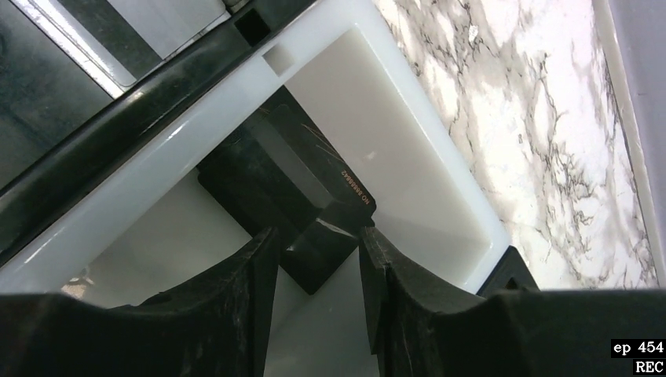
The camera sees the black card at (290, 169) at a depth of 168 millimeters.
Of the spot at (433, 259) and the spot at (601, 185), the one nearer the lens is the spot at (433, 259).
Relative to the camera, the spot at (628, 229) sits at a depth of 368 millimeters.
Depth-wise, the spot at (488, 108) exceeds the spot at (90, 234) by 169 millimeters.
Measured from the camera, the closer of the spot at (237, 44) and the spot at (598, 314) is the spot at (598, 314).
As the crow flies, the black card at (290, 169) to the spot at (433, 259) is 80 millimeters.
